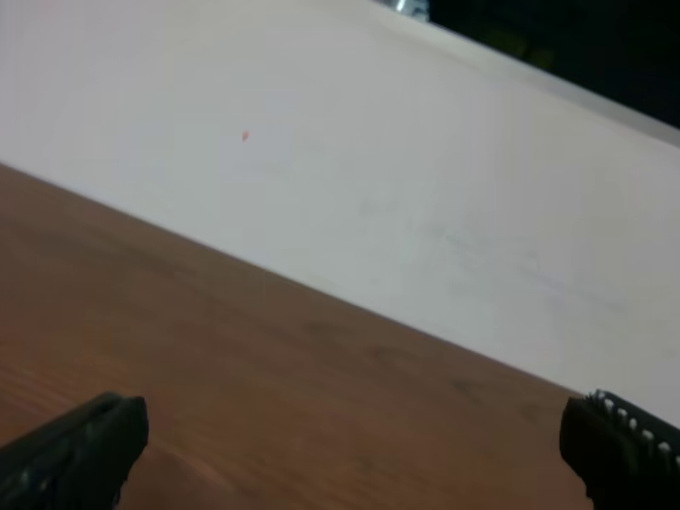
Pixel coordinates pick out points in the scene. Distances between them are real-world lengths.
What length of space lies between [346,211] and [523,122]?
0.813 ft

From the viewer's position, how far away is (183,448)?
0.35 meters

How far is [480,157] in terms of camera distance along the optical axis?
0.57 m

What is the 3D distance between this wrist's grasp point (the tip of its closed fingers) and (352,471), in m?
0.33

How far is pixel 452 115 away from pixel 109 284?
43.9cm

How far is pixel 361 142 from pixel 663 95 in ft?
1.27

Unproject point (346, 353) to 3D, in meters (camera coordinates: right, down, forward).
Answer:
(0.008, 0.116, 0.542)

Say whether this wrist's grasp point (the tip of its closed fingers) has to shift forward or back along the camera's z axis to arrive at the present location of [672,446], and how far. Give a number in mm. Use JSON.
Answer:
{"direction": "back", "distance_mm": 27}

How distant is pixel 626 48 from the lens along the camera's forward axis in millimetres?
551

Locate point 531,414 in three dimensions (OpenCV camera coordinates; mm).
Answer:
(242, 200, 566)

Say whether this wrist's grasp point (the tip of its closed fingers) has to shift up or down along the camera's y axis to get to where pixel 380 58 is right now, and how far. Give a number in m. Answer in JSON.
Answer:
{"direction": "up", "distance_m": 0.270}

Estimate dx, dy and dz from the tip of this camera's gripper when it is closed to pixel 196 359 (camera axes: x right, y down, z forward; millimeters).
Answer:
(-140, 66, 350)

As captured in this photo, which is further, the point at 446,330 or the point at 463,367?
the point at 446,330

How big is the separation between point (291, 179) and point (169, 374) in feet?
0.99

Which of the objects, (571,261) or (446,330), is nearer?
(571,261)

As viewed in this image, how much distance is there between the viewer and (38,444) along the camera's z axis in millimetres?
70

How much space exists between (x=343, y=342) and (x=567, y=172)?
1.146 ft

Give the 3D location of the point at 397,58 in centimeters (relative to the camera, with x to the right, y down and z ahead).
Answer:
(6.9, -23.5, 54.8)

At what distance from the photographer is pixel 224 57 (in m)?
0.58

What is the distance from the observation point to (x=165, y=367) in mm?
421

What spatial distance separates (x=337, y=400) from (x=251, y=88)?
39.1 centimetres

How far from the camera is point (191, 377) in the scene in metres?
0.42

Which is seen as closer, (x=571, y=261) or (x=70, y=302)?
(x=70, y=302)

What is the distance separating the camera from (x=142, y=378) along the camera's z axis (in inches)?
15.72

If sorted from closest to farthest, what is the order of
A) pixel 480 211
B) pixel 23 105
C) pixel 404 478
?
pixel 404 478
pixel 480 211
pixel 23 105

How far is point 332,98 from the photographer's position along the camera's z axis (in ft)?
1.88

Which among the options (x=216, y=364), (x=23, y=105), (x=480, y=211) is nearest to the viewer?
(x=216, y=364)
